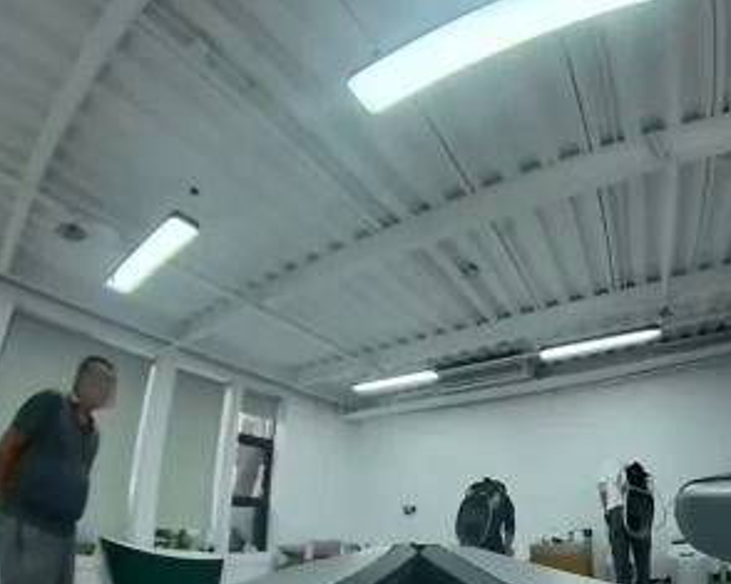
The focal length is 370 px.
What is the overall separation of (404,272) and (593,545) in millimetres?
3698

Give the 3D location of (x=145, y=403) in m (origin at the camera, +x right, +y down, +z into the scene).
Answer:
(-2.445, 1.145, 3.772)

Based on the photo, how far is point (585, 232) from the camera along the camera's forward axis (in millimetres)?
2448

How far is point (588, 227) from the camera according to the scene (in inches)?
94.42

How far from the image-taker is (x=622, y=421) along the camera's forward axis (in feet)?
12.167

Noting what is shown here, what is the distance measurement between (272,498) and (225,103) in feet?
15.215

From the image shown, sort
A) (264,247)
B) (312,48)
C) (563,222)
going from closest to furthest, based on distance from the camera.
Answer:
(312,48)
(563,222)
(264,247)

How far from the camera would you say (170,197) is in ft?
7.886

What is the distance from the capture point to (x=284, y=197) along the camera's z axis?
2407mm

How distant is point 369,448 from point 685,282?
15.863 ft

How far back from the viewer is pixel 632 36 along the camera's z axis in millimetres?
1311

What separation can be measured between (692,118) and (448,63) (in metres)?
1.473

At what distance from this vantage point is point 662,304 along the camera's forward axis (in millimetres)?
2688

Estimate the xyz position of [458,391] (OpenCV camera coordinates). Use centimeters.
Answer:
(123.0, 131.1, 473.7)

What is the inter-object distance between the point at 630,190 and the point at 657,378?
3001mm

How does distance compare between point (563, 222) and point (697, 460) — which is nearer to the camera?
point (563, 222)

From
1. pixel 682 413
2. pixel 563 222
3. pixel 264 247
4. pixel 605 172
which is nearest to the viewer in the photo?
pixel 605 172

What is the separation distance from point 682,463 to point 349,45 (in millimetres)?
4971

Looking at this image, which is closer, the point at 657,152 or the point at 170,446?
the point at 657,152

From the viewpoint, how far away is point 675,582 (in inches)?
90.86

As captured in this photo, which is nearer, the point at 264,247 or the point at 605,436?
the point at 264,247

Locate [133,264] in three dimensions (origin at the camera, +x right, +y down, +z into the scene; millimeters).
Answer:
(-1592, -225, 2448)

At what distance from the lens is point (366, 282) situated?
10.679ft
